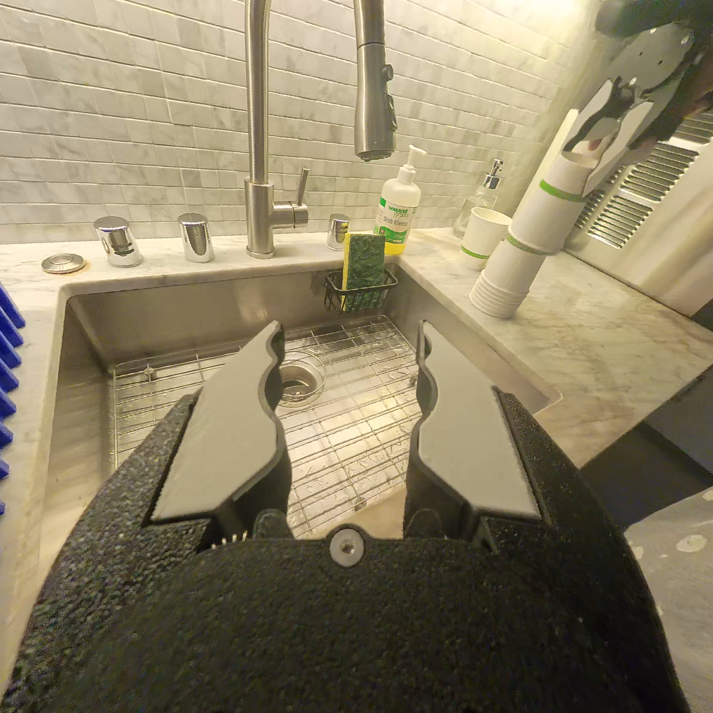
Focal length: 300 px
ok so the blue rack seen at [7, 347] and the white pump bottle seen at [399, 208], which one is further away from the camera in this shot white pump bottle
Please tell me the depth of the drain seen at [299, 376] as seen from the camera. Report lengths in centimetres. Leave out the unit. 61.5
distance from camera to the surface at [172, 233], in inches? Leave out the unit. 20.8
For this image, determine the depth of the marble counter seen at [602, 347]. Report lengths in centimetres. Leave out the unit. 54.4
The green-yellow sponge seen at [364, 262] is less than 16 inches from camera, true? no
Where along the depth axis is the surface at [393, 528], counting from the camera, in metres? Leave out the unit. 0.259
